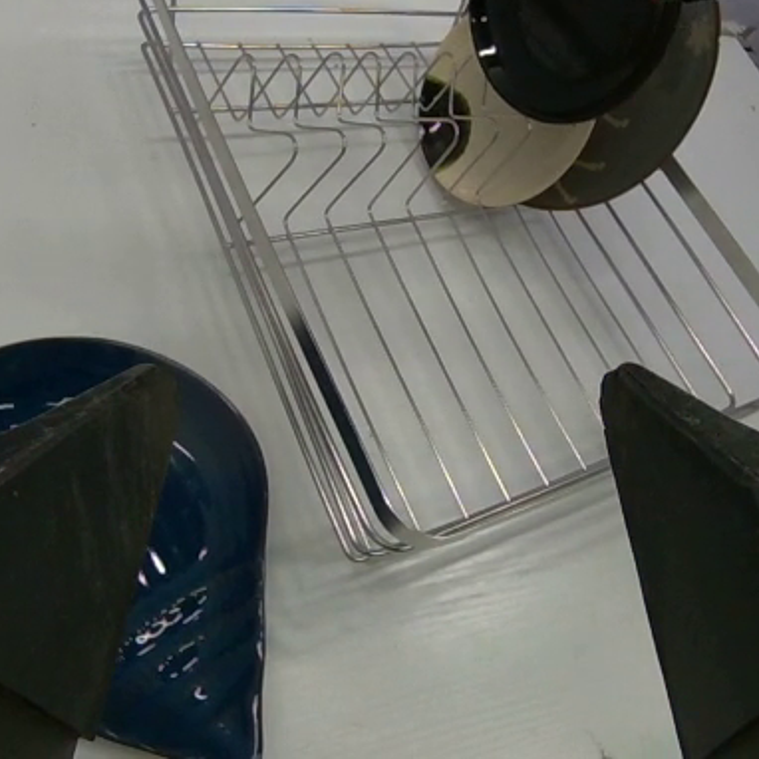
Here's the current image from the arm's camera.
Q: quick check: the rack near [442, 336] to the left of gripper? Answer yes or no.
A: no
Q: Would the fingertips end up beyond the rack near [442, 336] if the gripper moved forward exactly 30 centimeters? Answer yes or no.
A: yes
